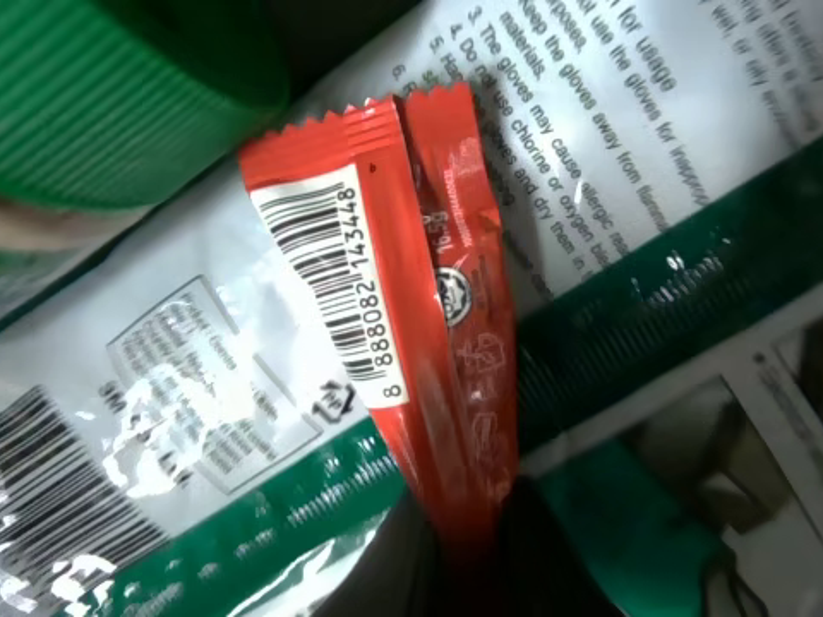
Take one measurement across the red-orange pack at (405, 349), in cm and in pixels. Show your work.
Actual span ≈ 6.3 cm
Edge pixels: (351, 108), (452, 554)
Apparent span = √((452 - 351)² + (554 - 108)²) = 457 px
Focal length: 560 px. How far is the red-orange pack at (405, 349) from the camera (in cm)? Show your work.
Depth = focal length · actual span / apparent span = 560 · 6.3 / 457 = 7.7 cm
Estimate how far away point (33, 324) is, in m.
0.097
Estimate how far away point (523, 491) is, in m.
0.085
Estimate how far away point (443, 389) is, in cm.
7.8
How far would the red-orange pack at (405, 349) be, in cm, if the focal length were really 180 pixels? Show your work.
Depth = focal length · actual span / apparent span = 180 · 6.3 / 457 = 2.5 cm
